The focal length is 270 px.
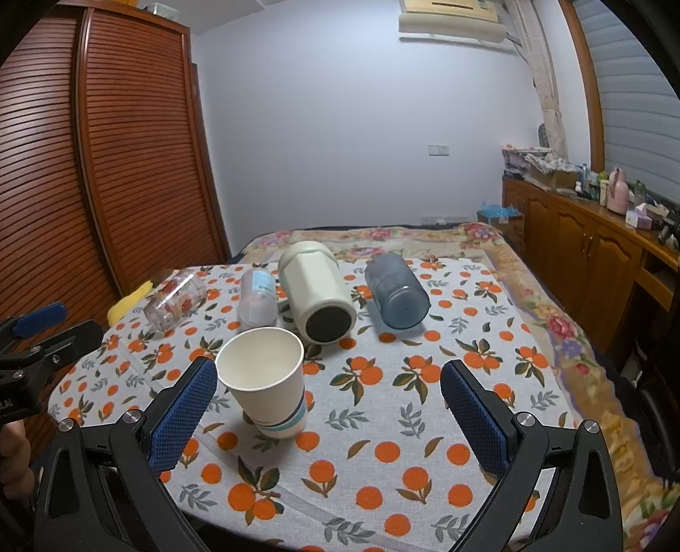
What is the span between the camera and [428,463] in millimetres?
174

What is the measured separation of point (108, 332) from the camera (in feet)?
1.181

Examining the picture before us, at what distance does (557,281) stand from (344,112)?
1971 millimetres

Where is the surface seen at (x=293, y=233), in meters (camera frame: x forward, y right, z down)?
(1.557, -0.270, -0.250)

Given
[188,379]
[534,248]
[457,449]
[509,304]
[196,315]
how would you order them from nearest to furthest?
[188,379], [457,449], [509,304], [196,315], [534,248]

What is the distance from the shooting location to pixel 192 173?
117.0cm

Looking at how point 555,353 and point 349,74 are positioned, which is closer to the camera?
point 555,353

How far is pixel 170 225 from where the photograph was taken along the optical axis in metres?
1.020

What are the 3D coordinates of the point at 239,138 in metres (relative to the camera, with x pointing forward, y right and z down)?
(2.078, -0.878, -1.222)

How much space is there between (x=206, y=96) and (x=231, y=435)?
8.898ft

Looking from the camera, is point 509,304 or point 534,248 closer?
point 509,304

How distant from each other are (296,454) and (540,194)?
1972mm

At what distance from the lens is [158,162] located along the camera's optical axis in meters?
0.914

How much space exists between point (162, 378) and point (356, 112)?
7.247 ft

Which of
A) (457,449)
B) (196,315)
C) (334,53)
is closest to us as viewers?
(457,449)

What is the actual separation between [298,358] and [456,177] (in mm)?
2283

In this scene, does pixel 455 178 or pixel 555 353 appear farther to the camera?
pixel 455 178

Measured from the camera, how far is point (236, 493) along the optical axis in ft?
0.511

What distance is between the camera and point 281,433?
20.3cm

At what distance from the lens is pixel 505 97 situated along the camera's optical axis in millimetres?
1631

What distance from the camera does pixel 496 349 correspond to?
0.279m

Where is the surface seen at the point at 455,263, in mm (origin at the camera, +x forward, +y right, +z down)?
(485, 220, -24)

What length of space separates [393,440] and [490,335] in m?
0.189
